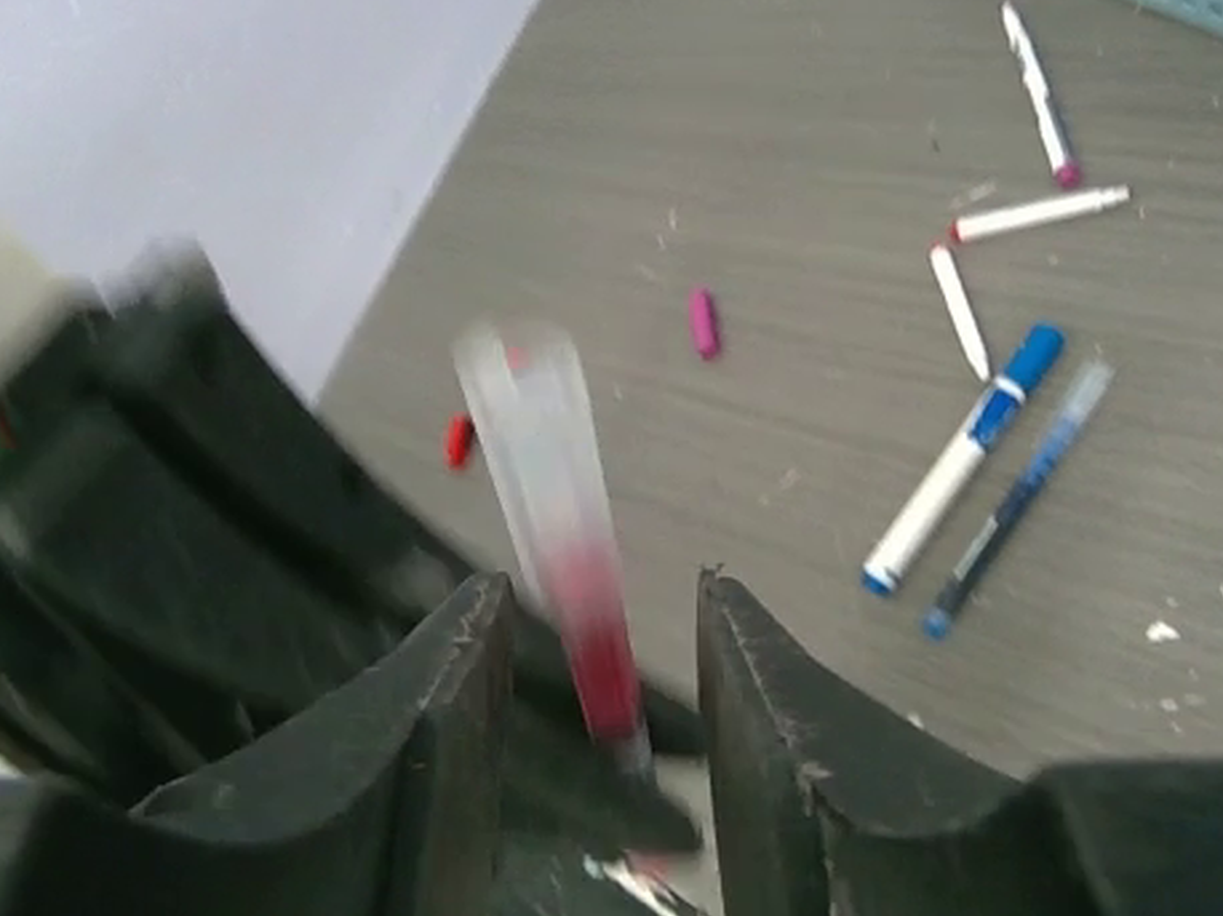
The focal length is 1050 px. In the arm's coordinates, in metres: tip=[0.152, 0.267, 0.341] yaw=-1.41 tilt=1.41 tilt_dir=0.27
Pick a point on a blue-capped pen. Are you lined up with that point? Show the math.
Blue-capped pen: at (959, 468)
Going straight down, the gripper lands at: (1087, 869)
Offset right in the picture ≈ -0.016 m
Offset up in the picture ≈ 0.170 m
Picture right, in the arm's axes = (cos(yaw), sin(yaw)) = (cos(-1.41), sin(-1.41)) = (0.160, -0.987)
Picture up, in the arm's axes = (-sin(yaw), cos(yaw)) = (0.987, 0.160)
Move = offset right × picture right + offset up × picture up = -0.016 × (0.160, -0.987) + 0.170 × (0.987, 0.160) = (0.165, 0.043) m
Target = tip + move = (0.152, 0.267) + (0.165, 0.043) = (0.317, 0.310) m
Length of the move = √(0.165² + 0.043²) = 0.171 m
Lined up (within 0.02 m)? 0.171 ≥ 0.02, so no
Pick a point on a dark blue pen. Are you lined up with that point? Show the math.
Dark blue pen: at (1018, 495)
Going straight down, the gripper lands at: (1087, 869)
Offset right in the picture ≈ 0.005 m (as if seen from straight overhead; perspective puts the point's pixel left of the landing spot)
Offset up in the picture ≈ 0.152 m
Picture right, in the arm's axes = (cos(yaw), sin(yaw)) = (cos(-1.41), sin(-1.41)) = (0.160, -0.987)
Picture up, in the arm's axes = (-sin(yaw), cos(yaw)) = (0.987, 0.160)
Move = offset right × picture right + offset up × picture up = 0.005 × (0.160, -0.987) + 0.152 × (0.987, 0.160) = (0.151, 0.019) m
Target = tip + move = (0.152, 0.267) + (0.151, 0.019) = (0.303, 0.286) m
Length of the move = √(0.151² + 0.019²) = 0.152 m
Lined up (within 0.02 m)? 0.152 ≥ 0.02, so no
